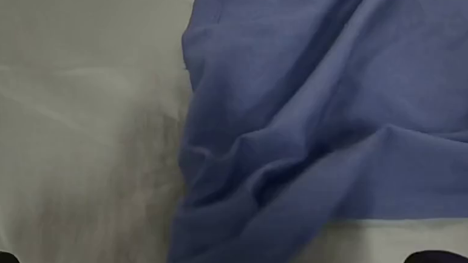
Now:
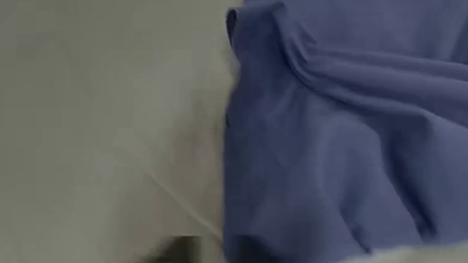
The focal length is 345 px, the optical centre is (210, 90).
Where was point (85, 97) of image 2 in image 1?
out of view
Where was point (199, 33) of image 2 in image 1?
out of view
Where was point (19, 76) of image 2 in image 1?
out of view
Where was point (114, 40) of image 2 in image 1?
out of view
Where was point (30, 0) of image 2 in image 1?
out of view
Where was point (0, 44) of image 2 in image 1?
out of view
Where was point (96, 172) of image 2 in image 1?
out of view
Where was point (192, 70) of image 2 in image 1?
out of view
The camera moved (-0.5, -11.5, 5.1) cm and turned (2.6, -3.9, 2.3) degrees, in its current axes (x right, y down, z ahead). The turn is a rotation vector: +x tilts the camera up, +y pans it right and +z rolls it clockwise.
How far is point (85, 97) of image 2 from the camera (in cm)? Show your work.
Match in image 1: out of view, so can't triangulate
Depth ≈ 20.6 cm
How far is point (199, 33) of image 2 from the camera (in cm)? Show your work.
Match in image 1: out of view, so can't triangulate
Depth ≈ 23.8 cm
